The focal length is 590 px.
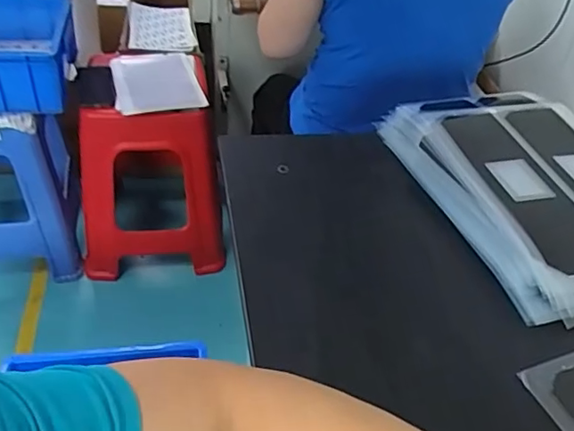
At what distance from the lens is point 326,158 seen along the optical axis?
2.199ft

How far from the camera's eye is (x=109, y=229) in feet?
4.69

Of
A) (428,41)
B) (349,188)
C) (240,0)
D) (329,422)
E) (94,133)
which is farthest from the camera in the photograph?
(94,133)

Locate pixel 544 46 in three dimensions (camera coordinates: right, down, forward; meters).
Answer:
(0.688, -0.452, 1.571)

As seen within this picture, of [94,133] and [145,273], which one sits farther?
[145,273]

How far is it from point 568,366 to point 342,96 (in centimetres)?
62.1

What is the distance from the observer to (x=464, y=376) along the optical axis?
1.709ft

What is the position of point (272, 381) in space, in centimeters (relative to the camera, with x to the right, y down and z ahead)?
(-1.0, 11.6, 40.9)

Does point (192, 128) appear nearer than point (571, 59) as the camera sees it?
Yes

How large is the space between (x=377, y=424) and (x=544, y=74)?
4.756ft

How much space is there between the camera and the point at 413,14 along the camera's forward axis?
915 mm

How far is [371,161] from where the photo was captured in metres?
0.67

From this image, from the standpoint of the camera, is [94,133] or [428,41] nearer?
[428,41]

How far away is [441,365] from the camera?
1.743 ft

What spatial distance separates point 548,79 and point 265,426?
1.49 meters

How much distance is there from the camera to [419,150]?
2.232 ft

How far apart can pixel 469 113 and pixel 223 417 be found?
1.695 ft

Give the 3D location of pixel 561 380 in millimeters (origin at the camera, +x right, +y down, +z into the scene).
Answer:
(236, 143, 507)

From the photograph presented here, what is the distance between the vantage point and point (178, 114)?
1.25 metres

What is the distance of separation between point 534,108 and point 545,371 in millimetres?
371

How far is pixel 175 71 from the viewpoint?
53.65 inches

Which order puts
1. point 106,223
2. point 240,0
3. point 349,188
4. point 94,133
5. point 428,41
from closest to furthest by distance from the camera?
point 349,188 < point 428,41 < point 240,0 < point 94,133 < point 106,223

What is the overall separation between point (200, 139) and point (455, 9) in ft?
1.99
